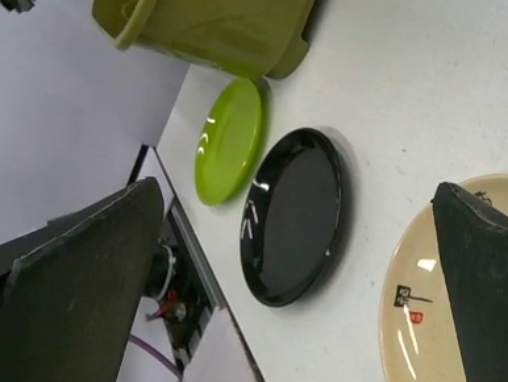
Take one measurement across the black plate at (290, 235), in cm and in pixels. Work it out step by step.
True span ≈ 14.6 cm
Opposite edges: (285, 303), (297, 131)
Span in pixels = √((297 − 285)² + (303 − 131)²) = 172 px
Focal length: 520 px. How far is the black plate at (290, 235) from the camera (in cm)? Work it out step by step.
Distance from the camera = focal length × true span ÷ span in pixels = 520 × 14.6 ÷ 172 = 44.1 cm
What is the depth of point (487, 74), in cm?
32.1
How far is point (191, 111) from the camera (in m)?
0.769
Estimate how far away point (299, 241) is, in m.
0.426
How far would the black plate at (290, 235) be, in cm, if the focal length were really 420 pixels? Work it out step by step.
Distance from the camera = focal length × true span ÷ span in pixels = 420 × 14.6 ÷ 172 = 35.7 cm
